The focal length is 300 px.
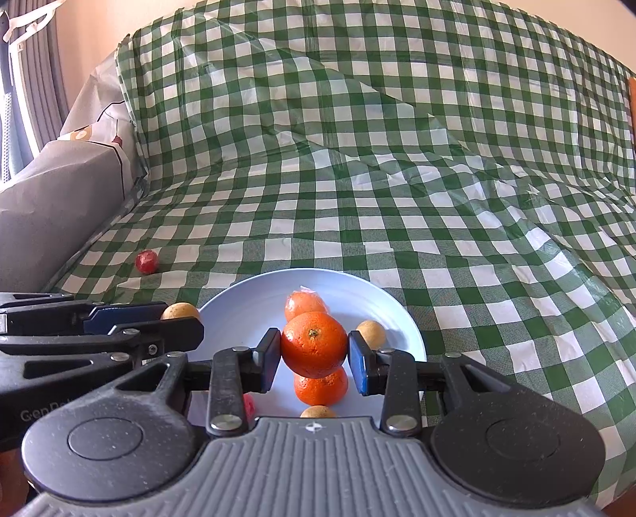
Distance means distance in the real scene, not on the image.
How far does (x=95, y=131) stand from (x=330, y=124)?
523 millimetres

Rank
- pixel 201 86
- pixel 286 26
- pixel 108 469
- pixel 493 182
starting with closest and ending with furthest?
pixel 108 469, pixel 493 182, pixel 286 26, pixel 201 86

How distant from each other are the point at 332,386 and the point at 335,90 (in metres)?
0.53

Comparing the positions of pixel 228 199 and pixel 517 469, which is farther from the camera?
pixel 228 199

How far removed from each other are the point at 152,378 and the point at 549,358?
305mm

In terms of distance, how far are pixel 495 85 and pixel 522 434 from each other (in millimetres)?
706

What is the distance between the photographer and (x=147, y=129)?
0.54m

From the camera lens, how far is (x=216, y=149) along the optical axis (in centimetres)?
55.2

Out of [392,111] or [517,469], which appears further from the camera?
[392,111]

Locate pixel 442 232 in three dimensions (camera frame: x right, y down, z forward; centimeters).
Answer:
(17.6, -4.7, 37.9)

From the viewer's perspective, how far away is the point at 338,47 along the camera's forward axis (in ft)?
1.56

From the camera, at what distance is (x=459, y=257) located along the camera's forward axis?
33.9 cm

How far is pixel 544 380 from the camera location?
0.19m

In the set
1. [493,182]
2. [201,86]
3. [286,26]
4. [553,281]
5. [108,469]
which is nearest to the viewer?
[108,469]

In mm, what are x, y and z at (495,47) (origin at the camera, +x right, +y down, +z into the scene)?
(408, -491, 435)

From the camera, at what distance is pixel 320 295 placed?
0.29m

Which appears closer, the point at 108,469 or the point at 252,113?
the point at 108,469

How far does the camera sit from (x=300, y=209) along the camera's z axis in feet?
1.45

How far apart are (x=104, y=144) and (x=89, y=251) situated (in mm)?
212

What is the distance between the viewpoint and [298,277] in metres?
0.29

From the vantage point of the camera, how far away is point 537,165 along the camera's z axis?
19.41 inches

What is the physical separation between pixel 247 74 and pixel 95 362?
60.2 centimetres

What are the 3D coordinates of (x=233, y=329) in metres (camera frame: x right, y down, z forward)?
(-0.074, 0.058, 0.265)
